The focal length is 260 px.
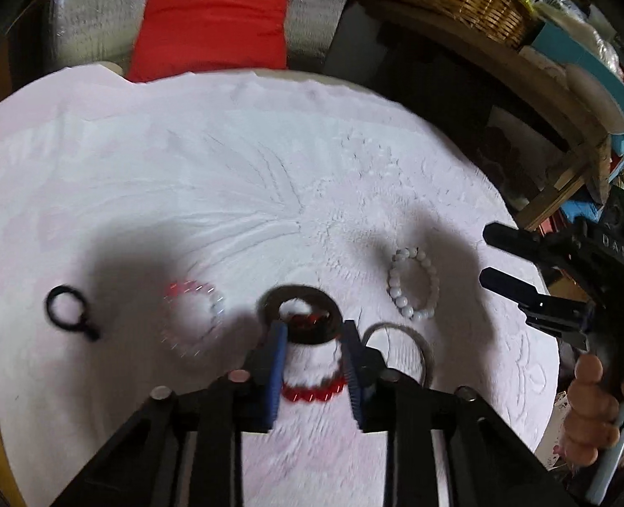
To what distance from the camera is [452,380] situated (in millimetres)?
174

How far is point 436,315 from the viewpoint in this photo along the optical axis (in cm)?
20.4

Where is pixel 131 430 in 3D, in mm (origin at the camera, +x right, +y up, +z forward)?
(-51, -49, 45)

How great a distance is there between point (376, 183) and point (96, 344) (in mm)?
301

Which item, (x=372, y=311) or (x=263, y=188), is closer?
(x=372, y=311)

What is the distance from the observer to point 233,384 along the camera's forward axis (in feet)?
0.232

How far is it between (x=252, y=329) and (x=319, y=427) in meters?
0.077

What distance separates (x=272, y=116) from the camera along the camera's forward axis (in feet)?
0.991

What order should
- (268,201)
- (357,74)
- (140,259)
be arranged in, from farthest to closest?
(357,74), (268,201), (140,259)

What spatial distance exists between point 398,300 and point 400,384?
13.5 centimetres

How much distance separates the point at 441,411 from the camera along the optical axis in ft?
0.198

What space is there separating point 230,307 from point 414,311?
0.146 metres

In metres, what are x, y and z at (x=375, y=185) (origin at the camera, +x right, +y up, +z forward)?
(0.070, 0.076, 0.272)

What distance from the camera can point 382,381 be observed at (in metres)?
0.075

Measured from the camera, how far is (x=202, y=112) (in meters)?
0.279

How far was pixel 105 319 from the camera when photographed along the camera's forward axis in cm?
12.8

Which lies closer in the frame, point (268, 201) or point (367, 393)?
point (367, 393)
